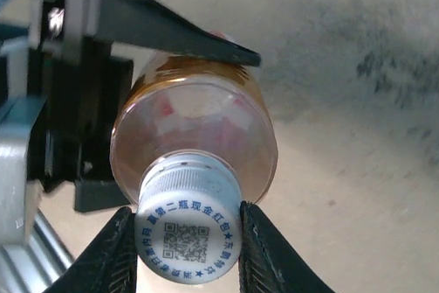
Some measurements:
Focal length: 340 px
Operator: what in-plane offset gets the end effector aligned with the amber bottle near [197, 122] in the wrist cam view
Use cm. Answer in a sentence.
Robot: The in-plane displacement between the gripper axis and the amber bottle near [197, 122] amounts to 0.3 cm right and 0.9 cm up.
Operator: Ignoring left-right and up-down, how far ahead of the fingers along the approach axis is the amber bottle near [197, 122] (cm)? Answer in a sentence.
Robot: In the gripper's forward direction, the gap from the tips to the amber bottle near [197, 122] measures 4.1 cm.
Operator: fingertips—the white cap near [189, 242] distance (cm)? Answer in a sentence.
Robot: The white cap near [189, 242] lies roughly 0.8 cm from the fingertips.
